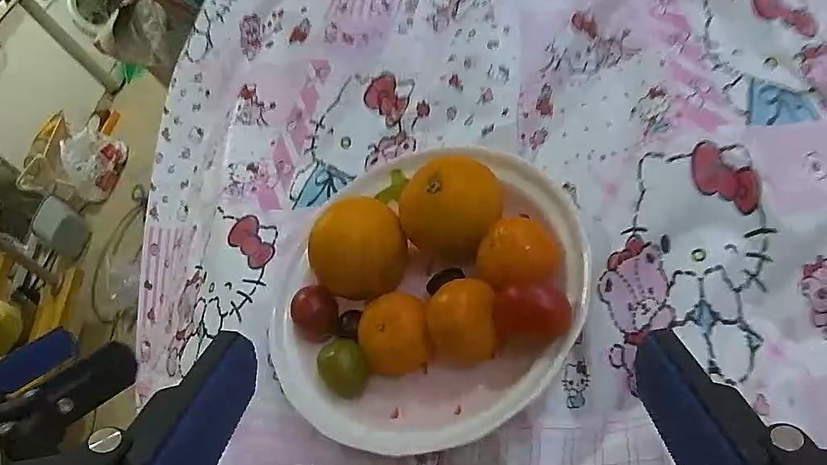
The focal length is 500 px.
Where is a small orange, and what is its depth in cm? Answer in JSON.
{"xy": [390, 330], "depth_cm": 25.9}
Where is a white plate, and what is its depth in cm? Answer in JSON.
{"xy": [435, 410], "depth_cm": 24.8}
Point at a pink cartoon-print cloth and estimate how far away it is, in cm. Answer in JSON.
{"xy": [804, 59], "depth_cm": 25.7}
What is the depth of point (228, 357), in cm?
9.8
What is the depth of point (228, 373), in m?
0.10
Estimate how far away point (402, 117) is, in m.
0.38
